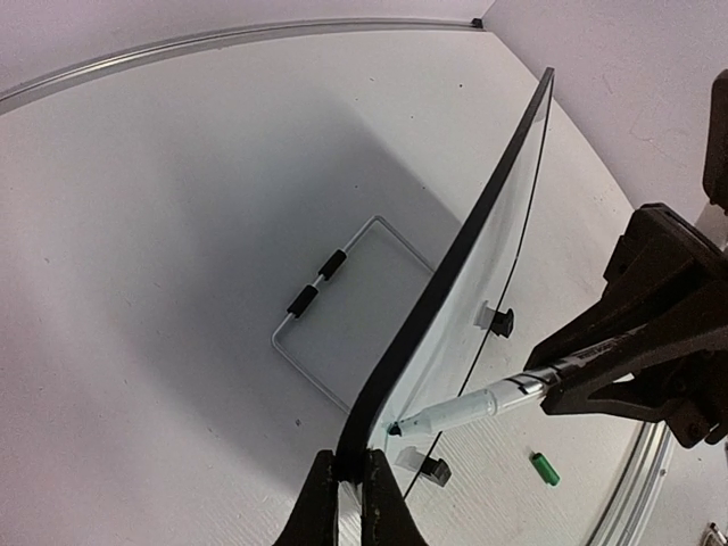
Query: lateral delta fingertips to the green-capped marker at x=539, y=461
Give it in m.
Result: right: 0.182 m
Query: In the camera on the hand, the green-capped marker at x=539, y=461 is how much up or down from the gripper center line (m)?
Result: down: 0.223 m
Query: Report the depth value at the green-capped marker at x=539, y=461. Give it in m.
Result: 0.318 m
